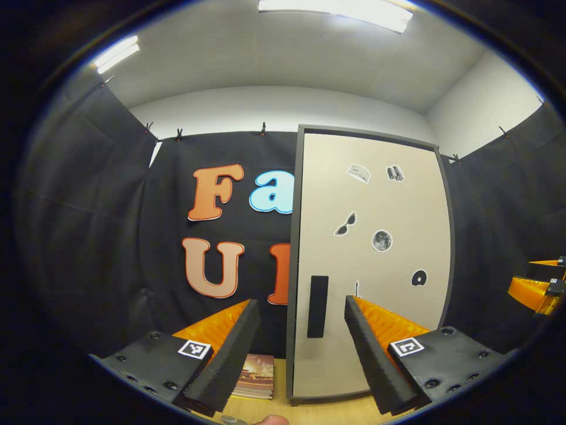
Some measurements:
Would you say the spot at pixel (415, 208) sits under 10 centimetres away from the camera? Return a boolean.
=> False
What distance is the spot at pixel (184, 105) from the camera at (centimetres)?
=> 165.1 centimetres.
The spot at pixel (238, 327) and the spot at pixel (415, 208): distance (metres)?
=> I'd say 0.418 metres.
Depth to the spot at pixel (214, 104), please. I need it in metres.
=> Around 1.613 metres.
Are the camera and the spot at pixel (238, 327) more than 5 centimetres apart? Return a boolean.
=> True
